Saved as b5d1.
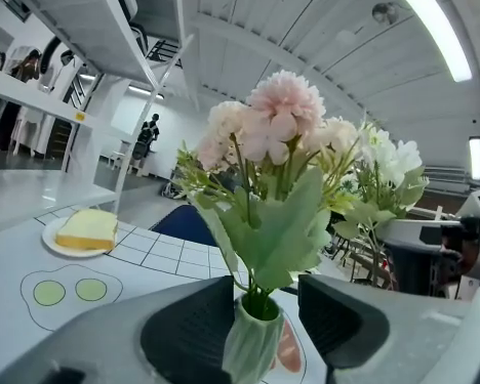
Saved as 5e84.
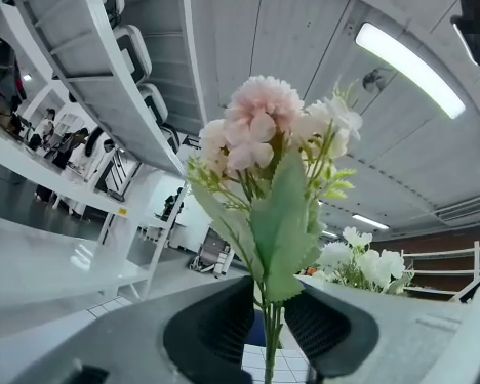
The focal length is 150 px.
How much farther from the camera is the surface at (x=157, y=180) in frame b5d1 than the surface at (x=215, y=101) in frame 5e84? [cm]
232cm.

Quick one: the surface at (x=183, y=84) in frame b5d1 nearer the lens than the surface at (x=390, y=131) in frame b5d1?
No.

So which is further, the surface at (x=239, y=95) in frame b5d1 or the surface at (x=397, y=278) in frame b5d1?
The surface at (x=239, y=95) in frame b5d1.

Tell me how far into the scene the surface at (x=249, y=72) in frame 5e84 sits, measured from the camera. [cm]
Approximately 169cm.

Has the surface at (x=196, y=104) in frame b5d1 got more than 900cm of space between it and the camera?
No.

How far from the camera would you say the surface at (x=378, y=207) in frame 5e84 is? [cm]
Approximately 289cm.

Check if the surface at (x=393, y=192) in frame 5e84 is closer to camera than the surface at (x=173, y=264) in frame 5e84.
Yes.

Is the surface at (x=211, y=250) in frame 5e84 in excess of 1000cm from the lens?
No.

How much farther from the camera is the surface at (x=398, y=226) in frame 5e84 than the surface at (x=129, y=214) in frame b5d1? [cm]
81cm.

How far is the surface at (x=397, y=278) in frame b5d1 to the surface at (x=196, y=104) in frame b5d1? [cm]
Approximately 492cm.

